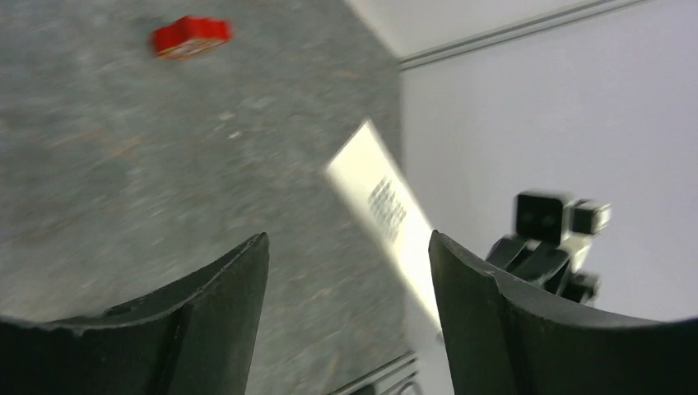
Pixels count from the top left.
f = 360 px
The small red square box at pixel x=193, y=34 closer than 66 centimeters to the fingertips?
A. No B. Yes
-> B.
